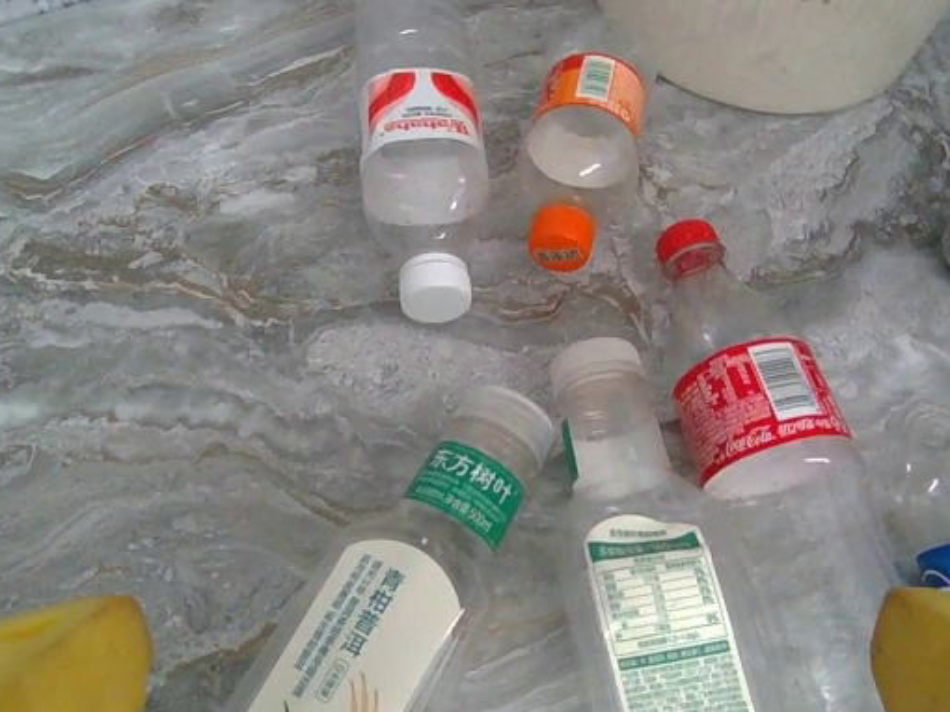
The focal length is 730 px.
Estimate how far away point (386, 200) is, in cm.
33.5
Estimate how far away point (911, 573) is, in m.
0.297
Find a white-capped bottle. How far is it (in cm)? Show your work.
Location: (423, 166)
Edge pixels: (361, 146), (482, 135)
Size in the image = sqrt((482 - 361)^2 + (146 - 135)^2) = 121 px
Actual size: about 5.7 cm
Distance from the camera = focal length * actual size / size in the image = 730 * 5.7 / 121 = 34.4 cm
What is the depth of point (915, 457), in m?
0.316
